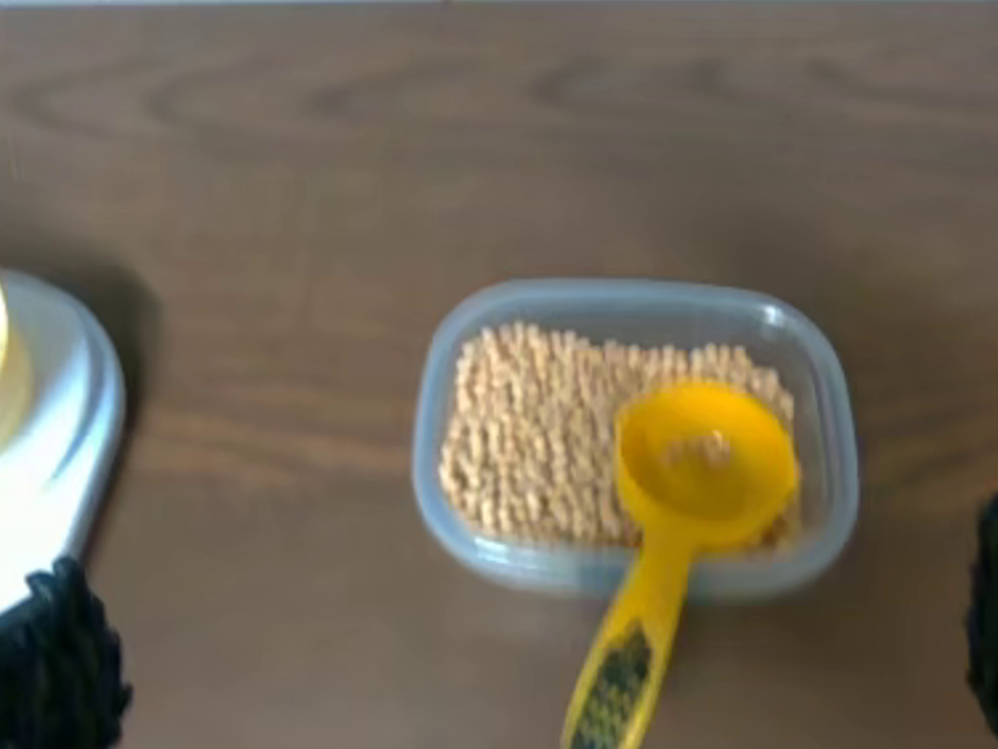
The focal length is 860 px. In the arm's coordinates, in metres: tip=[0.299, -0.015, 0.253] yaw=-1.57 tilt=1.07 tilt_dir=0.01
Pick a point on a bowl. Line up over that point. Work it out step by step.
Bowl: at (633, 309)
Spot straight below the gripper: below the picture
Error right in the picture ≈ 0.045 m
Error up in the picture ≈ 0.183 m
Picture right, in the arm's axes = (cos(yaw), sin(yaw)) = (cos(-1.57), sin(-1.57)) = (0.001, -1.000)
Picture up, in the arm's axes = (-sin(yaw), cos(yaw)) = (1.000, 0.001)
Move = error right * picture right + error up * picture up = 0.045 * (0.001, -1.000) + 0.183 * (1.000, 0.001) = (0.183, -0.045) m
Target = tip + move = (0.299, -0.015) + (0.183, -0.045) = (0.482, -0.060) m
Distance to move = sqrt(0.183^2 + (-0.045)^2) = 0.188 m
Lined up already (within 0.02 m)? 0.188 >= 0.02, so no
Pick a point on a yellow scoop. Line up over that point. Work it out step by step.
Yellow scoop: at (710, 474)
Spot straight below the gripper: below the picture
Error right in the picture ≈ 0.072 m
Error up in the picture ≈ 0.122 m
Picture right, in the arm's axes = (cos(yaw), sin(yaw)) = (cos(-1.57), sin(-1.57)) = (0.001, -1.000)
Picture up, in the arm's axes = (-sin(yaw), cos(yaw)) = (1.000, 0.001)
Move = error right * picture right + error up * picture up = 0.072 * (0.001, -1.000) + 0.122 * (1.000, 0.001) = (0.122, -0.072) m
Target = tip + move = (0.299, -0.015) + (0.122, -0.072) = (0.421, -0.087) m
Distance to move = sqrt(0.122^2 + (-0.072)^2) = 0.142 m
Lined up already (within 0.02 m)? 0.142 >= 0.02, so no
